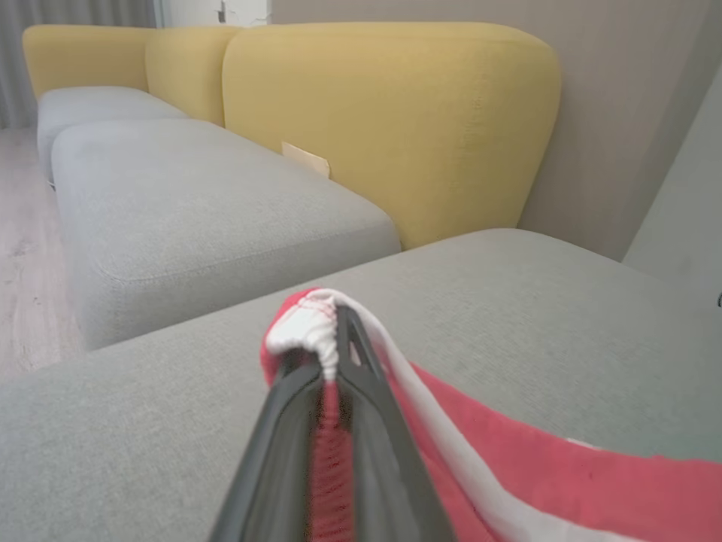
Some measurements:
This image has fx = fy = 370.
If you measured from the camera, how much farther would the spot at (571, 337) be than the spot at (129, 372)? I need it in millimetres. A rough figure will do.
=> 102 millimetres.
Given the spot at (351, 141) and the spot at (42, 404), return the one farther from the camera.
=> The spot at (351, 141).
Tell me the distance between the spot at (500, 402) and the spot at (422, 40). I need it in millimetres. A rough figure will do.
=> 690 millimetres.
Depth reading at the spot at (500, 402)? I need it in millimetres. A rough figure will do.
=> 289 millimetres.
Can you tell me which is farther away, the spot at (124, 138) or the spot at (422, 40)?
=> The spot at (124, 138).
